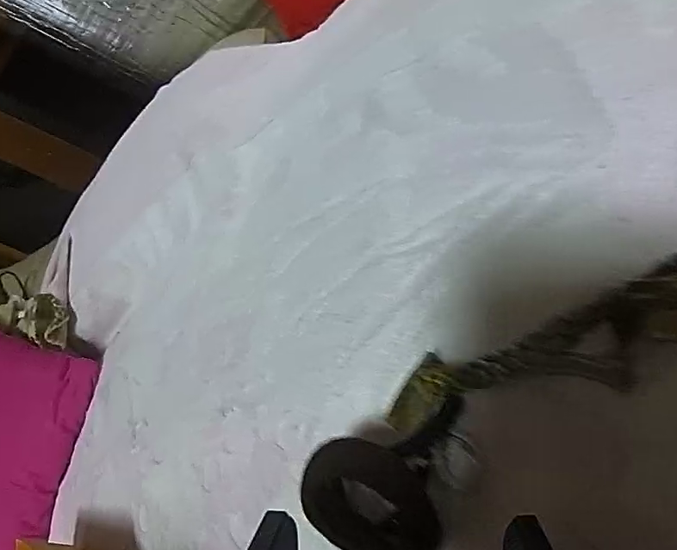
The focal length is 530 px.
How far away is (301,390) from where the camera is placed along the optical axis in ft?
0.753

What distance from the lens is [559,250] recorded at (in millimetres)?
157

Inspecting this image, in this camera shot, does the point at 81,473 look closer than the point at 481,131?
No

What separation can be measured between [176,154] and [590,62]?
43.9 cm

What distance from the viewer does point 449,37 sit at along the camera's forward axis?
275 mm

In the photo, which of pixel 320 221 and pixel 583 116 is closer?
pixel 583 116

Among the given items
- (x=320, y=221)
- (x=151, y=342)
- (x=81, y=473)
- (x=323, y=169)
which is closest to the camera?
(x=320, y=221)

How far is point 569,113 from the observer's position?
7.11 inches

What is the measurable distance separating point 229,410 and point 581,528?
0.203m

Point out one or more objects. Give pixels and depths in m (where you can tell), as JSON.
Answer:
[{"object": "gold watch", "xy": [567, 352], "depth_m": 0.130}, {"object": "black ring", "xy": [373, 503]}]

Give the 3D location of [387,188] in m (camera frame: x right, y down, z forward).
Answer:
(0.022, -0.042, 0.249)

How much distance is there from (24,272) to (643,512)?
1112mm

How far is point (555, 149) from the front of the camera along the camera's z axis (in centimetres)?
17.7

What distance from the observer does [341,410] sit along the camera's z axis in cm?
20.3

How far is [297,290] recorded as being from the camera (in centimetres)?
27.0

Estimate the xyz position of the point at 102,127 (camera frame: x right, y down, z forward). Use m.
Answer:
(-0.468, -0.311, 0.961)

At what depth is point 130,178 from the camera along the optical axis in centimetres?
61.5

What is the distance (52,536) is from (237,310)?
0.477m
